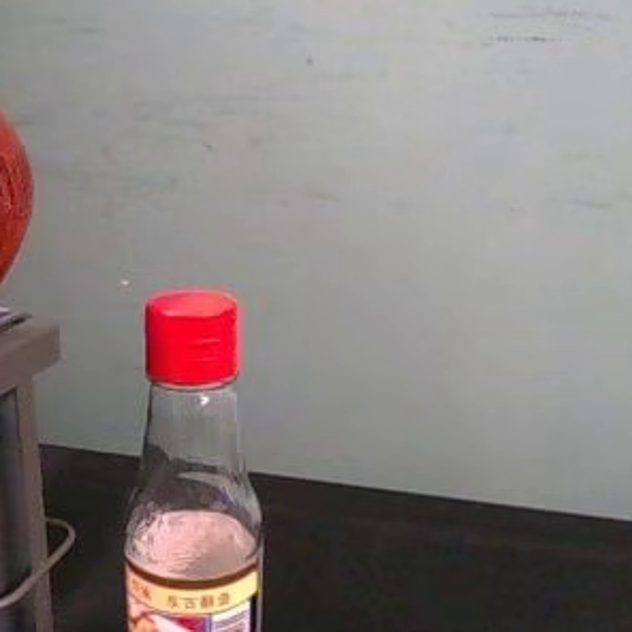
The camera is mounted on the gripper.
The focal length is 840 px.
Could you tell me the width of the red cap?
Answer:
28 millimetres.
